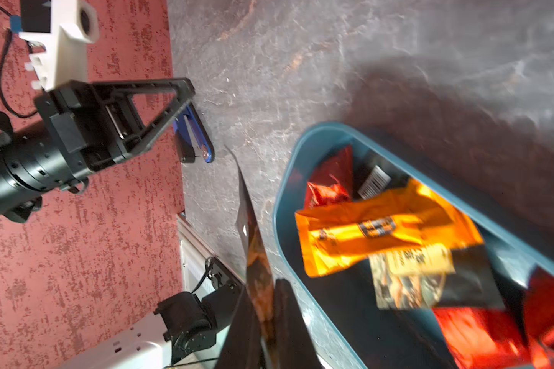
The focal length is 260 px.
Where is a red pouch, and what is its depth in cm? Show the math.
Position in the image: (482, 333)
Edge pixels: (449, 350), (514, 321)
Apparent size = √((514 - 449)² + (350 - 321)²) = 71 px
Physical size ≈ 4.6 cm
Distance = focal length × physical size / apparent size = 260 × 4.6 / 71 = 16.8 cm
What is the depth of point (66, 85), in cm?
19.8
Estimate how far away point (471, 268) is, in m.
0.176
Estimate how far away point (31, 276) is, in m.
0.582
